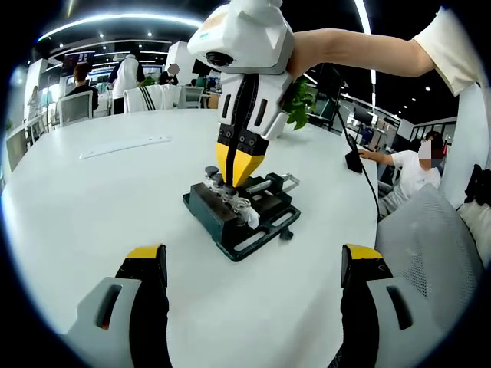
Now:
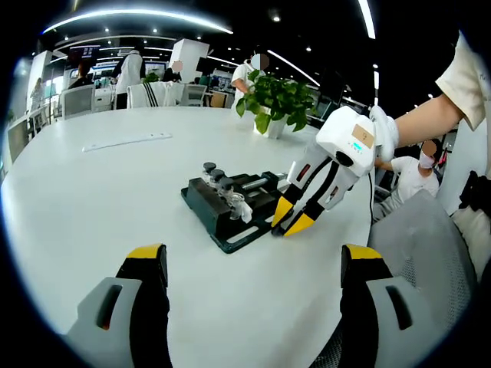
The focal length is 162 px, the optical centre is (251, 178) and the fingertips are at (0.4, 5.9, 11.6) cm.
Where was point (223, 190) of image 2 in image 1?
[227, 195]
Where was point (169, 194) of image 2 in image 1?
[170, 199]
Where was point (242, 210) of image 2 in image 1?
[248, 216]
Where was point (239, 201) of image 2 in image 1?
[245, 206]
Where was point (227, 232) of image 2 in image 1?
[234, 240]
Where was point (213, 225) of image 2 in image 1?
[219, 232]
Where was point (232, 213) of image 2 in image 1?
[239, 219]
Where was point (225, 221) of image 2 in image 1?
[232, 228]
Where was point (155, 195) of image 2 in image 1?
[155, 202]
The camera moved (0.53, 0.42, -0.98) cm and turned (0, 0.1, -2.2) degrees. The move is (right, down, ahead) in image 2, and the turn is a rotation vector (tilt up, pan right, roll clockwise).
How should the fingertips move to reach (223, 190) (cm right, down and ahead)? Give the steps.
Match in image 1: (227, 195)
Lens distortion: small
Without the rotation = (227, 195) rotated by (0, -0.1, 2.2) degrees = (226, 194)
Shift in y = 194 − 190 = 4 px, too small to triangulate
Depth by eye ≈ 20.1 cm
Right of the camera = (x − centre x) × depth / focal length = (223 − 251) × 20.1 / 162 = -3.5 cm
Down from the camera = (y − centre y) × depth / focal length = (190 − 178) × 20.1 / 162 = 1.5 cm
From the fingertips = (right, down, depth) − fingertips = (-3.5, 1.5, 20.1) − (0.4, 5.9, 11.6) = (-3.9, -4.4, 8.5) cm
Between the fingers? no
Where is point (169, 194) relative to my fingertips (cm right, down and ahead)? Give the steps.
Match in image 1: (170, 199)
Lens distortion: small
Without the rotation = (170, 199) rotated by (0, -0.1, 2.2) degrees = (169, 196)
Shift in y = 196 − 194 = 2 px, too small to triangulate
Depth by eye ≈ 24.0 cm
Right of the camera ≈ -13.2 cm
Down from the camera ≈ 2.7 cm
From the fingertips = (right, down, depth) − fingertips = (-13.2, 2.7, 24.0) − (0.4, 5.9, 11.6) = (-13.6, -3.2, 12.4) cm
Between the fingers? no
